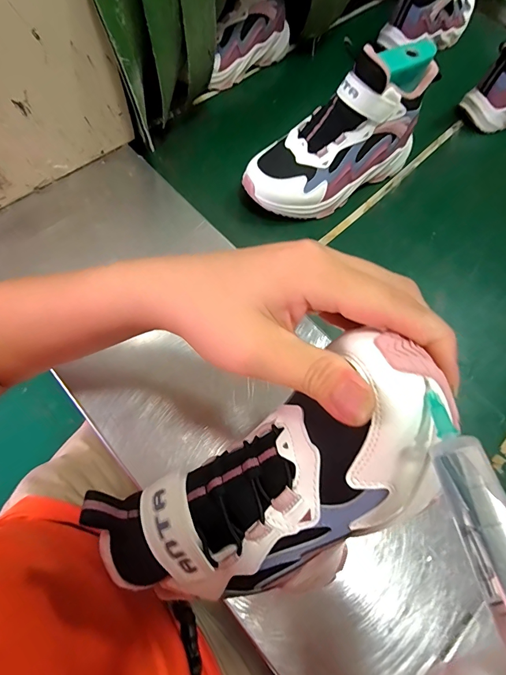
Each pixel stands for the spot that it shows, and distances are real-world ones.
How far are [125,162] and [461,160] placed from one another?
0.502m

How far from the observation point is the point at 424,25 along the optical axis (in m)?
0.605

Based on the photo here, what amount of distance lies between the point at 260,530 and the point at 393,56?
0.495m

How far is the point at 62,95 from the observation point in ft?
1.300

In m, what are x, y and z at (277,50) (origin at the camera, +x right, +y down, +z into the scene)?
(0.041, -0.474, 0.615)

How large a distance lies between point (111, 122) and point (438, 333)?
472mm

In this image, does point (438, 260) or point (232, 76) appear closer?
point (438, 260)

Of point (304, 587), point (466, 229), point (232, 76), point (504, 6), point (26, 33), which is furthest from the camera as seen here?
point (504, 6)

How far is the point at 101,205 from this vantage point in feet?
1.485

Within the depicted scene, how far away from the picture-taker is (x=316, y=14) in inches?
22.83

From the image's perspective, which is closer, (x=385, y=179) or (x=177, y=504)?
(x=177, y=504)

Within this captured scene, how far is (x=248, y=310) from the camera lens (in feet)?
0.539

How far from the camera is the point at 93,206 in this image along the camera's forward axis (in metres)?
0.451

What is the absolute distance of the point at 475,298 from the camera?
483 mm

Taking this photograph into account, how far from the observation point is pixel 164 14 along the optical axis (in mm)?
411

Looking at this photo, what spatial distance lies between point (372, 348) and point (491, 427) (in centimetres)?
34.7

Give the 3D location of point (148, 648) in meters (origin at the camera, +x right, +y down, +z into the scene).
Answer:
(-0.093, 0.275, 0.330)

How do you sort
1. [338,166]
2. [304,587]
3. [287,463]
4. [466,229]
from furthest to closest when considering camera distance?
[466,229] > [338,166] > [304,587] > [287,463]

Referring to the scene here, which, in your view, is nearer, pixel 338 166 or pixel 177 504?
pixel 177 504

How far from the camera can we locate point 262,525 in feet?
0.588

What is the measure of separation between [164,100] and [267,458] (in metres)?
0.479

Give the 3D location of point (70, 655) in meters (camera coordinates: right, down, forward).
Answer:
(-0.110, 0.191, 0.224)

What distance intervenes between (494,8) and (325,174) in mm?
682
